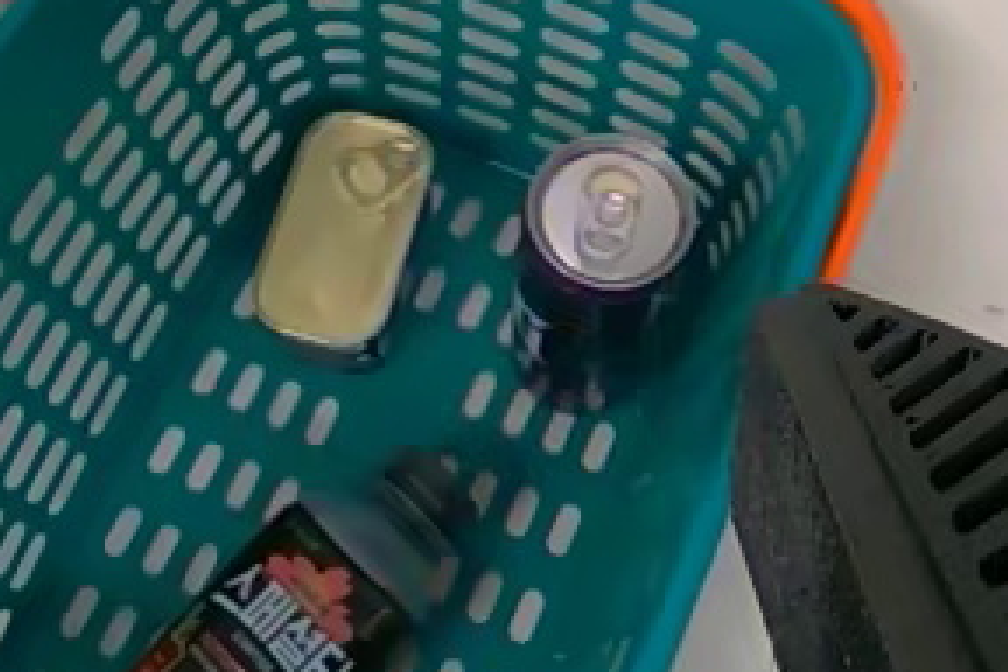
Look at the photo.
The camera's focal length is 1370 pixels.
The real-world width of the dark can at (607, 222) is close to 2.0 inches.
